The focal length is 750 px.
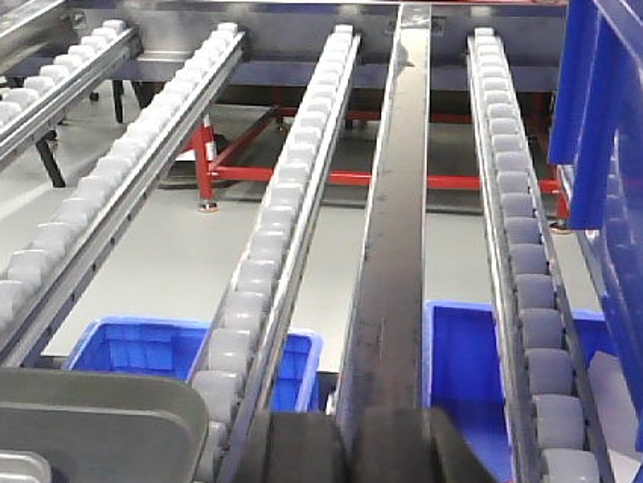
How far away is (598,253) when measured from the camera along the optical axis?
0.444 m

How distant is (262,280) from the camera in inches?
19.21

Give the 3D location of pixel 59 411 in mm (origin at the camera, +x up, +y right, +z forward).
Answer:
(-80, -123, 356)

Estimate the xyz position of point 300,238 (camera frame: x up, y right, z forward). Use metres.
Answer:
(0.002, -0.015, 0.542)

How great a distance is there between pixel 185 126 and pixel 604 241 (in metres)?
0.464

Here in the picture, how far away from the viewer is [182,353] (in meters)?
1.150

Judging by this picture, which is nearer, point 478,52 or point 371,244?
point 371,244

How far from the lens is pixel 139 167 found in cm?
65.2

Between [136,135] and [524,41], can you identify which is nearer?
[136,135]

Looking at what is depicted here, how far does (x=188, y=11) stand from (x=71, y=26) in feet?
0.521

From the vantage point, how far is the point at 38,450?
336 millimetres

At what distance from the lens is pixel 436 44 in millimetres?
984

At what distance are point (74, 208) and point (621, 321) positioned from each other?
39.6 centimetres

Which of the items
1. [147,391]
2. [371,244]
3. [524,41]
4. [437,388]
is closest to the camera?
[147,391]

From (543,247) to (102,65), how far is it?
0.618m

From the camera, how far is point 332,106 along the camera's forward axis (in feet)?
2.503

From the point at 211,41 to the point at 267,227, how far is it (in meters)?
0.477

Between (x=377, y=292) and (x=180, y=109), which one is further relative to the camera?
(x=180, y=109)

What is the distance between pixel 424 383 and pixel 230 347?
122 millimetres

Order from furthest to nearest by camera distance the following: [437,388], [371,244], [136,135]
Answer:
[437,388] > [136,135] > [371,244]

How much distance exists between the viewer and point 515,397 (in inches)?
16.25

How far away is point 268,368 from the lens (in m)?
0.432

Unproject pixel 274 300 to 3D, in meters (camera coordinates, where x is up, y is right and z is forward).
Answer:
(-0.038, -0.030, 0.477)
